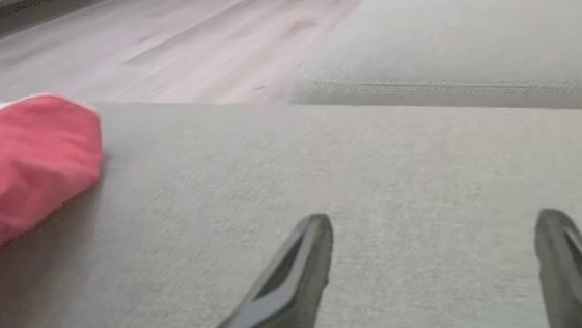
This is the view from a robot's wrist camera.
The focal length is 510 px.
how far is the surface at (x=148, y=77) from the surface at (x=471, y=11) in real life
approximately 132.3 centimeters

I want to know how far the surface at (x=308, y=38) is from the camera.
approximately 197.2 centimeters

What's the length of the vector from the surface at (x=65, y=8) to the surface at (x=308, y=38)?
approximately 146.4 centimeters

